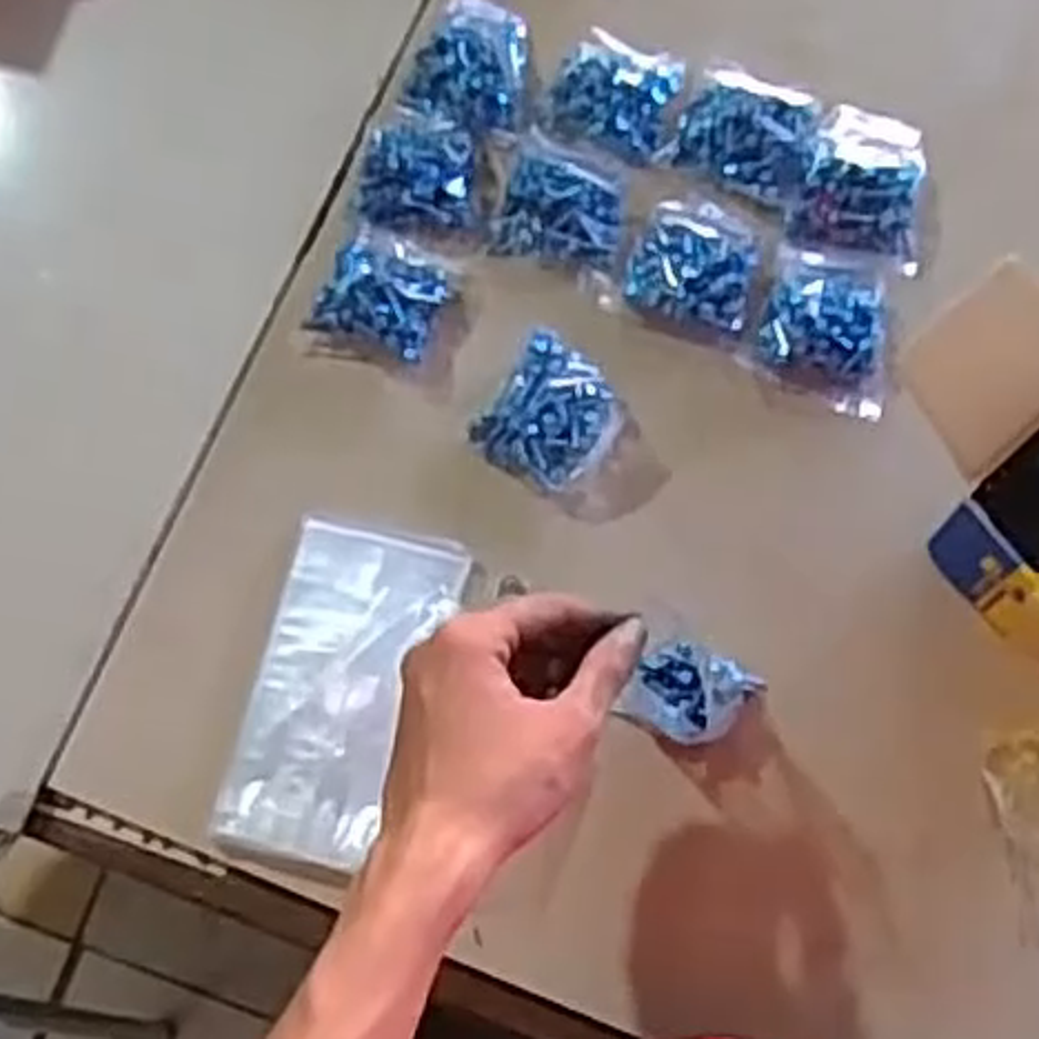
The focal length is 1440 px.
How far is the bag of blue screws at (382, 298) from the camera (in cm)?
71.0
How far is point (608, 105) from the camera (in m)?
0.727
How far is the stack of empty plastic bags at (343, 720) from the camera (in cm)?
66.8
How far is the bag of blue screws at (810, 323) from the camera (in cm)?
70.4
